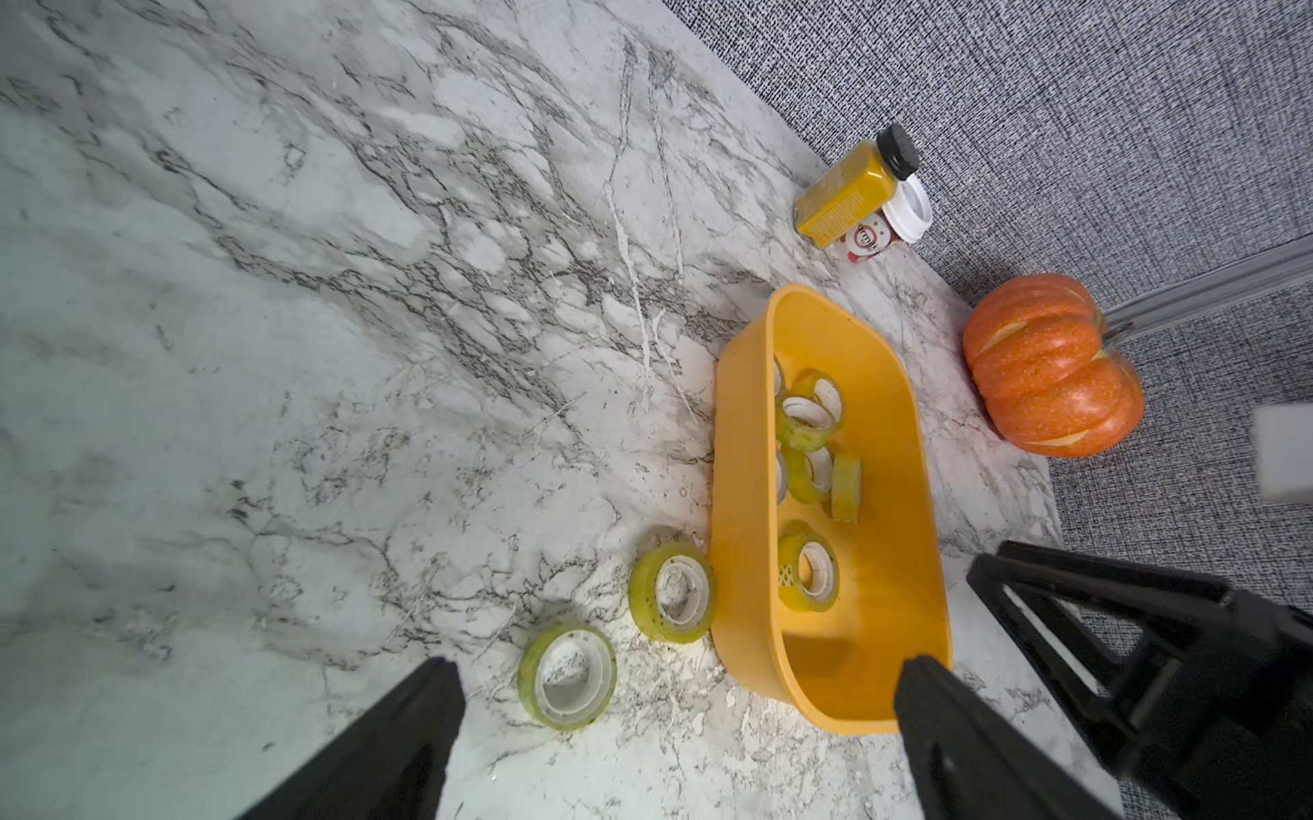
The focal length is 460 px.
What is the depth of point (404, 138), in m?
0.234
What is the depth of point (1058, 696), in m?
0.186
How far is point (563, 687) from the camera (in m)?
0.208
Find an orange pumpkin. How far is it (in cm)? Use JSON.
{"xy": [1064, 397], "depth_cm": 49.5}
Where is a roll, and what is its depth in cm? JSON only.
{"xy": [567, 664], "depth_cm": 21.2}
